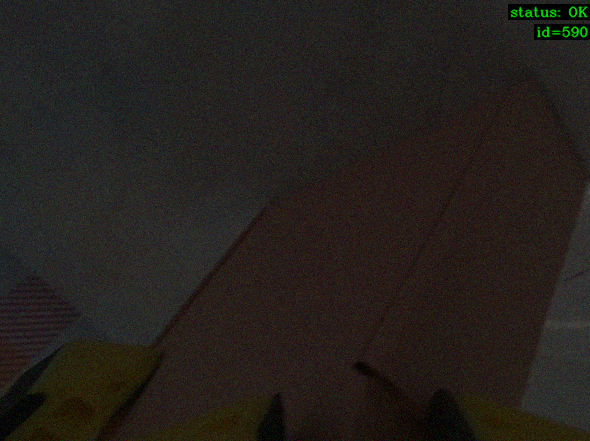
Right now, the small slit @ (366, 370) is 0.01m from the gripper tips.
